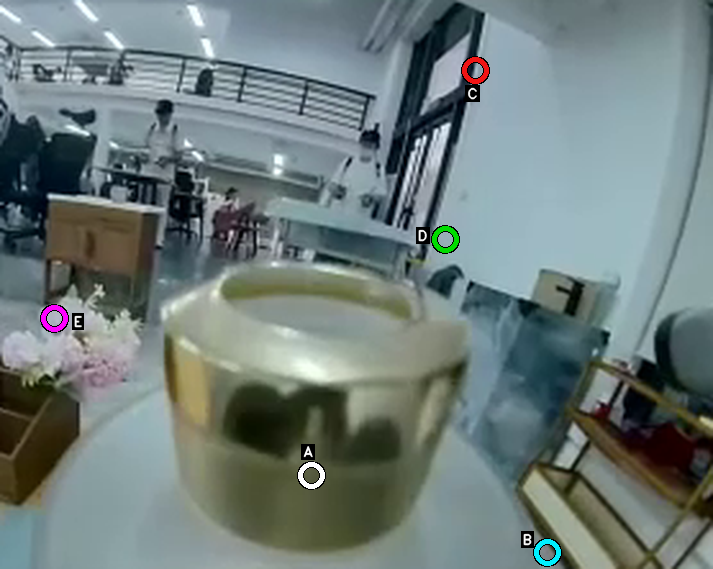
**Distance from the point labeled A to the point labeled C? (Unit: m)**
4.21

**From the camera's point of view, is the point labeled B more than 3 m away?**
no

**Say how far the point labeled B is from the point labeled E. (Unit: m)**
1.68

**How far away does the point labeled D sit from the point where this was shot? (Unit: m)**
3.55

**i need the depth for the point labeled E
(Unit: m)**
0.35

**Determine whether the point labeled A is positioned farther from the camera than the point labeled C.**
no

